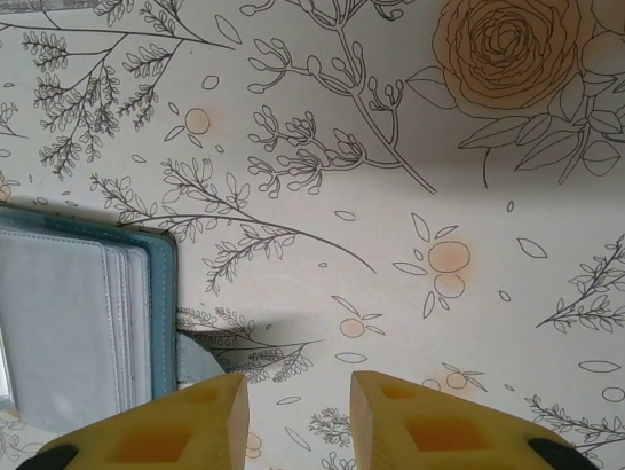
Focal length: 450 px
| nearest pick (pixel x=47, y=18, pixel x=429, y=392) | pixel x=429, y=392 |
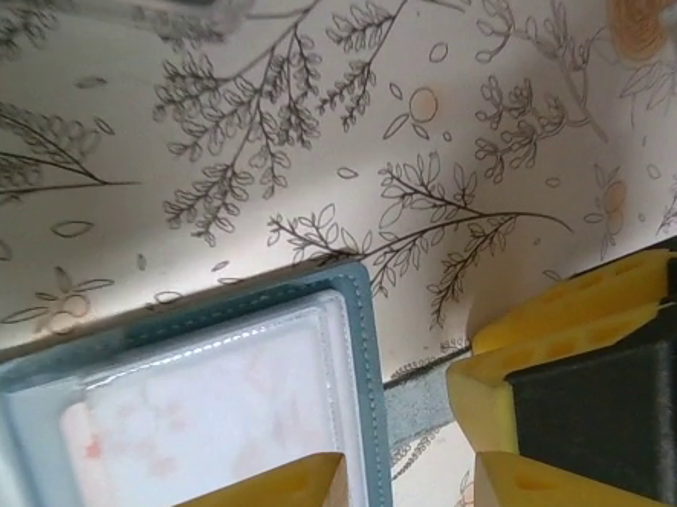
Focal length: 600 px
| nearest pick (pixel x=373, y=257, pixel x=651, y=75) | pixel x=373, y=257 |
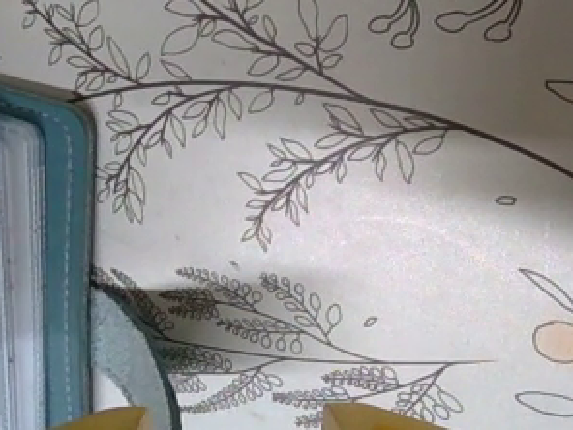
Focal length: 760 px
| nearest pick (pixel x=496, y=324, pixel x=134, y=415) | pixel x=134, y=415 |
